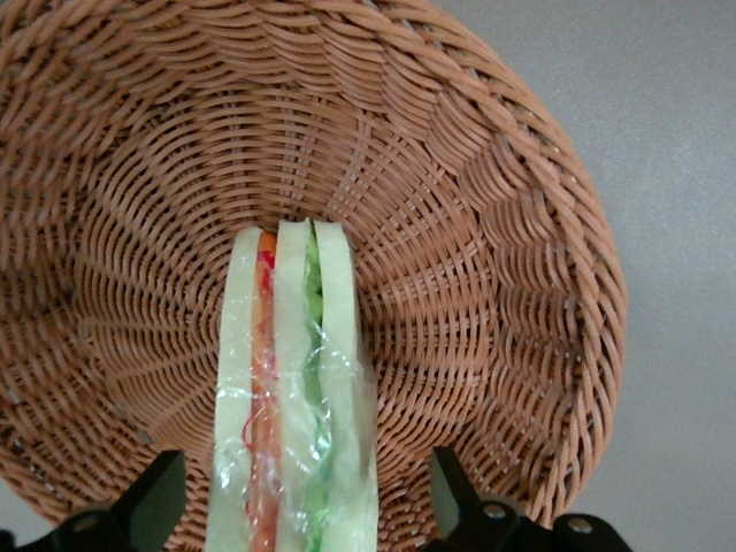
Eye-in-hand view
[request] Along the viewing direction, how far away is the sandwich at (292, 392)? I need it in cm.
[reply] 14.9 cm
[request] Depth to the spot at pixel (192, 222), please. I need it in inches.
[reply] 8.2 in
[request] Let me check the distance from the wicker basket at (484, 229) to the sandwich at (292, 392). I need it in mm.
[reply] 102 mm
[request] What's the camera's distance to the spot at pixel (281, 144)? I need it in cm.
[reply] 19.3 cm
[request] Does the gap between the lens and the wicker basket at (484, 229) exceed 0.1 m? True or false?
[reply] true
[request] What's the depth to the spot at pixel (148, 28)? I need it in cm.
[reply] 15.9 cm
